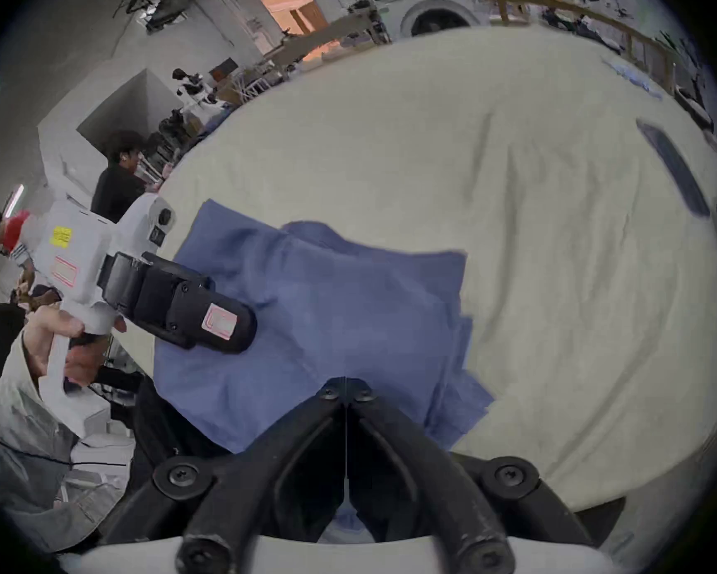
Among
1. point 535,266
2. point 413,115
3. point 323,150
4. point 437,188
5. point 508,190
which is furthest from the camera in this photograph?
point 323,150

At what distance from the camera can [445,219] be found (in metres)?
0.188

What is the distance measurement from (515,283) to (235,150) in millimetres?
645

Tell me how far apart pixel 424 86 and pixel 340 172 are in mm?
242

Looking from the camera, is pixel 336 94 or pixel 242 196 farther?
pixel 336 94

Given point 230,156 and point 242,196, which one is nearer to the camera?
point 242,196

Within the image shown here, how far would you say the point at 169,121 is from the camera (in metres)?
2.661

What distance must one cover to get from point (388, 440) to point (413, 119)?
0.343 m

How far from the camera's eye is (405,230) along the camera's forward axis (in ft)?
0.653

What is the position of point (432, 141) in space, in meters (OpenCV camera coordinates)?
(0.088, -0.166, 0.230)

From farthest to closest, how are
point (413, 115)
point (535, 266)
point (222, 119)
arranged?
point (222, 119) > point (413, 115) > point (535, 266)

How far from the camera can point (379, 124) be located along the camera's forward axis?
28.4 cm

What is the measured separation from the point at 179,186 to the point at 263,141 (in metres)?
0.410

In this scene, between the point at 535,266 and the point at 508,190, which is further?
the point at 508,190

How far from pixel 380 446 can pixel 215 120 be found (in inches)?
54.19

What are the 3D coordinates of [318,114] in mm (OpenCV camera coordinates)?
(-76, -344, 382)

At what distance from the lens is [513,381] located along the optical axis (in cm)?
12.6

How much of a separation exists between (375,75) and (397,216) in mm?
452

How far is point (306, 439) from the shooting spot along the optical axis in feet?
0.223

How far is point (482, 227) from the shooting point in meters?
0.172

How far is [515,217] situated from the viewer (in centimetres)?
16.3

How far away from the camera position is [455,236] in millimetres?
179

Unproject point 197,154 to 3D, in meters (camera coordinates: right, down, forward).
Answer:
(-0.637, -0.525, 0.691)
